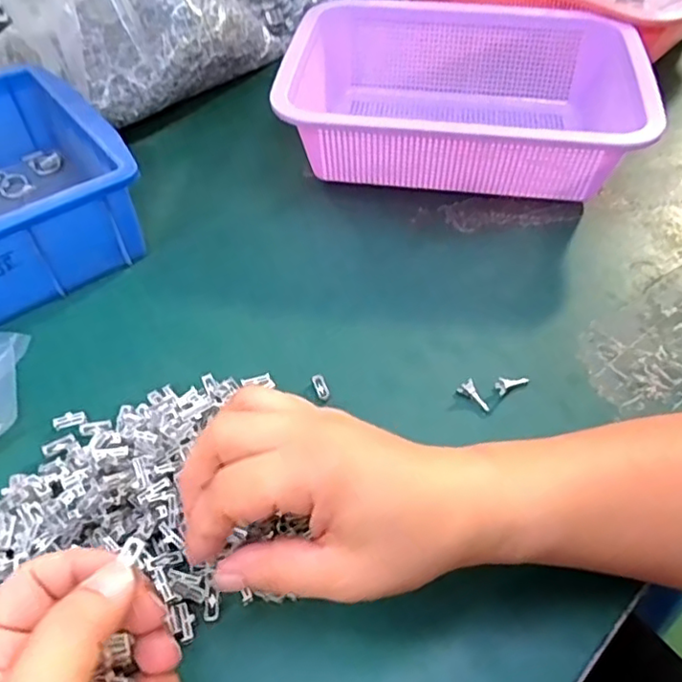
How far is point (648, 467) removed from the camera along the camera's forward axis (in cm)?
24.7

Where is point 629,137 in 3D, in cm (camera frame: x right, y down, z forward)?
(18.4, -13.0, 38.8)

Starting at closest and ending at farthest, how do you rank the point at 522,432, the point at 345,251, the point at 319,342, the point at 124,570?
1. the point at 124,570
2. the point at 522,432
3. the point at 319,342
4. the point at 345,251

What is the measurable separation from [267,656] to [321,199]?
314 millimetres

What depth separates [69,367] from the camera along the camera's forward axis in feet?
1.207

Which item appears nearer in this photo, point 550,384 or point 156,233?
point 550,384

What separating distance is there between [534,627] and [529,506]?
0.077m

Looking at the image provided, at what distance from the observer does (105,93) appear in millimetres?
490

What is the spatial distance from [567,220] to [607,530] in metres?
0.275

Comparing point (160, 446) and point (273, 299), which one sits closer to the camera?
point (160, 446)

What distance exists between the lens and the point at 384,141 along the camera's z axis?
42.3 cm

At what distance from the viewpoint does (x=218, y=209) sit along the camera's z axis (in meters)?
0.460

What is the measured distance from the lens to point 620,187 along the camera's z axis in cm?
46.8

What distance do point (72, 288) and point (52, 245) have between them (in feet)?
0.127

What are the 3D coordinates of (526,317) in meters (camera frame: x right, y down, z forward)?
(0.119, -0.015, 0.391)

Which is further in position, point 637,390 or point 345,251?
point 345,251

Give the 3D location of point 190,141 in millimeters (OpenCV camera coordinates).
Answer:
(-126, -168, 520)

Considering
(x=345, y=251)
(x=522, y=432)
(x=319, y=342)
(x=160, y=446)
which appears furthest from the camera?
(x=345, y=251)

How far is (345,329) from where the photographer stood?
1.279ft

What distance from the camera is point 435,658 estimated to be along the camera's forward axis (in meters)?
0.264

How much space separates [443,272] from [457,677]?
0.812ft

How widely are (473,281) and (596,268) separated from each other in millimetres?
85

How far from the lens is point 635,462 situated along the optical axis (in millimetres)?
247
